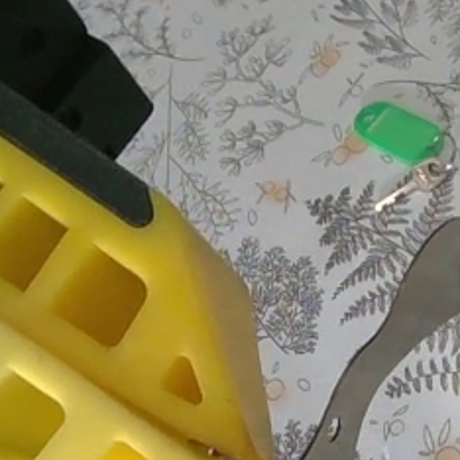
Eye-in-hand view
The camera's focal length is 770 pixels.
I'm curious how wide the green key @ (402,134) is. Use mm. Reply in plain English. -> The estimated width of the green key @ (402,134) is 24 millimeters.
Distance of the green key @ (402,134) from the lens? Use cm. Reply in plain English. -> The range from the camera to the green key @ (402,134) is 35.0 centimeters.
